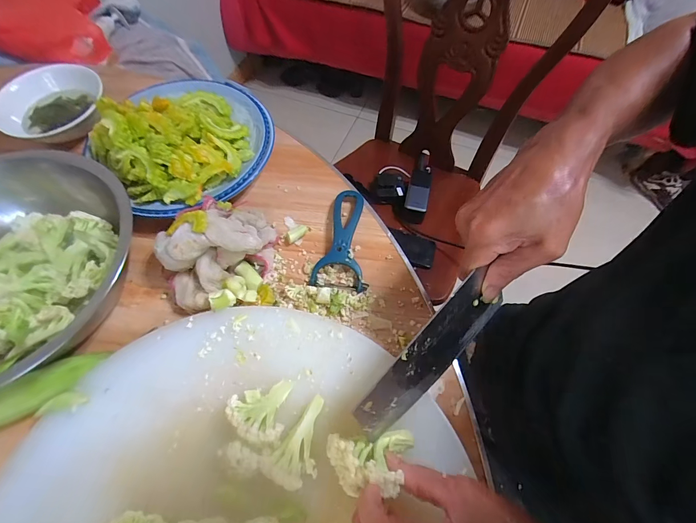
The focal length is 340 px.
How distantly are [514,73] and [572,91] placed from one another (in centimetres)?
22.9

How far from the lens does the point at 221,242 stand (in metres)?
0.350

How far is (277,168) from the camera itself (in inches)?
19.07

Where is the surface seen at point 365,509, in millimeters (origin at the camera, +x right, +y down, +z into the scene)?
(12, 167, 227)

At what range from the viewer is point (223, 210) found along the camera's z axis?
1.360ft

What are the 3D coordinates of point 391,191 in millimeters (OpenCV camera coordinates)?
(105, -170, 821)

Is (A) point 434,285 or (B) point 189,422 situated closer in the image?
(B) point 189,422

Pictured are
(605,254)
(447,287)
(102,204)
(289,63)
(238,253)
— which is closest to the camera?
(238,253)

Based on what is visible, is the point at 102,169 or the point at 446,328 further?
the point at 102,169

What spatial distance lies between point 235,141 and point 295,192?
107mm

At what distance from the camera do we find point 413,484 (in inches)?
9.80

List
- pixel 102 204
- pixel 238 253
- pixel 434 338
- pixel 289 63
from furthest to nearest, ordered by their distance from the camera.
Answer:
1. pixel 289 63
2. pixel 102 204
3. pixel 238 253
4. pixel 434 338

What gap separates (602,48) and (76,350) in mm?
1654

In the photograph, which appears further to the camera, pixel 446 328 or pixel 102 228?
pixel 102 228

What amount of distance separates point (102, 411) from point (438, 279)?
1.987 ft

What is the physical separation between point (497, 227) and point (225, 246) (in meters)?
0.260

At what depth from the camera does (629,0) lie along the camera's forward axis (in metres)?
1.083

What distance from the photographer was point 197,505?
273 mm

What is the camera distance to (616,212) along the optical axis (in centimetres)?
123.6

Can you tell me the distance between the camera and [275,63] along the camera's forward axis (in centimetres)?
153.2

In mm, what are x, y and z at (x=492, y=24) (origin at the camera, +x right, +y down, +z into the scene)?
(275, -450, 642)

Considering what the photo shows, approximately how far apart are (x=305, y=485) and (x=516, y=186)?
29.8cm

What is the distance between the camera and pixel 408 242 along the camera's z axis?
0.762 meters
